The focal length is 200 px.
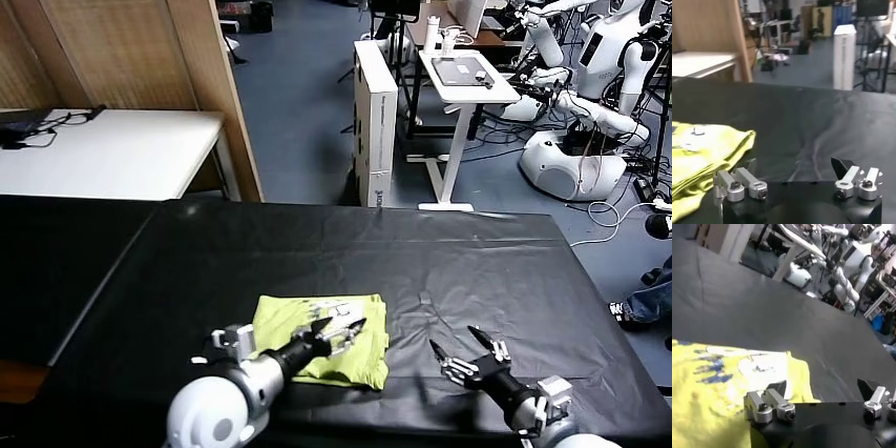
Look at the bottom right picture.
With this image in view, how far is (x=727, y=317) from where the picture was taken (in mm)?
373

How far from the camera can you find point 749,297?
46.0cm

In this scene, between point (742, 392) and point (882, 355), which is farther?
point (882, 355)

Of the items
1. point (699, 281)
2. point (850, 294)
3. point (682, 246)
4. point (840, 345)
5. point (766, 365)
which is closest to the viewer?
point (766, 365)

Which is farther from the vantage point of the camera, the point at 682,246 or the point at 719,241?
the point at 719,241

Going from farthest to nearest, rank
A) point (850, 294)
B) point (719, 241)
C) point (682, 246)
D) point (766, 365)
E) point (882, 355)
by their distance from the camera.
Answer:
point (850, 294) → point (719, 241) → point (882, 355) → point (682, 246) → point (766, 365)

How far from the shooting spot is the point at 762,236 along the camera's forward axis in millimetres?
3262

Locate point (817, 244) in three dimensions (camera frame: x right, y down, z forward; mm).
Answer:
(456, -1253, 2695)

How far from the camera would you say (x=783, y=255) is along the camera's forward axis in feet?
10.075

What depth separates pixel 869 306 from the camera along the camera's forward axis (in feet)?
13.970

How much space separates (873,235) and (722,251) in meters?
1.454

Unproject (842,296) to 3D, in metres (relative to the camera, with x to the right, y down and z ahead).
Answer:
(0.633, -0.429, 2.087)

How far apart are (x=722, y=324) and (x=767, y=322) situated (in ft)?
0.336

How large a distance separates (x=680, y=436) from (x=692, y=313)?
0.204m

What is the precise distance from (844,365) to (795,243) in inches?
42.92

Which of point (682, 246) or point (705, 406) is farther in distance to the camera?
point (682, 246)

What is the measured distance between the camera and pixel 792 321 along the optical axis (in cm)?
49.1

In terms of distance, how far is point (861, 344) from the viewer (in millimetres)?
628

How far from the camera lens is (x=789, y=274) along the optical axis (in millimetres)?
2866

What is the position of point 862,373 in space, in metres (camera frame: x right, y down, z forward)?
(0.204, 0.097, 0.494)

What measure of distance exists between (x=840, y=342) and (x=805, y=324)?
0.123 metres

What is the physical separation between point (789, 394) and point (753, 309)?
228mm

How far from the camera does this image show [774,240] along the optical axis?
3743 mm
